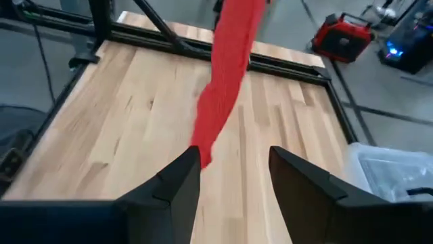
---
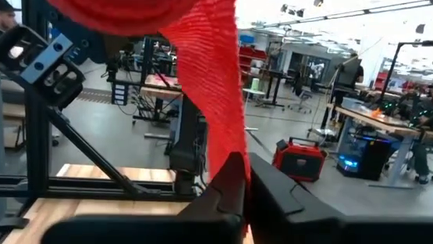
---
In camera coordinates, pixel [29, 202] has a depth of 59.1 centimetres.
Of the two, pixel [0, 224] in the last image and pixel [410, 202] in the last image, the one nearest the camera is pixel [0, 224] in the last image.
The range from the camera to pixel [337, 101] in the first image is 67.8 centimetres.
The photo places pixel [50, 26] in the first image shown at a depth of 61.3 centimetres.
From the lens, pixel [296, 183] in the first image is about 7.7 centimetres away.
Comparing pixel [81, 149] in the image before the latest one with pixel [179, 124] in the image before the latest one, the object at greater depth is pixel [179, 124] in the image before the latest one.
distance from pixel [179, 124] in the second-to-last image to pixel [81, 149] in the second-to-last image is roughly 20.6 centimetres
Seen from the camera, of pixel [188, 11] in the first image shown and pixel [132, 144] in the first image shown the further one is pixel [188, 11] in the first image shown.
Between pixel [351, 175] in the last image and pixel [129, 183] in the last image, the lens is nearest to pixel [129, 183] in the last image.
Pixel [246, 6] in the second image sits 493.7 centimetres from the camera.
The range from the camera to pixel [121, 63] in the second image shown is 228.4 centimetres.
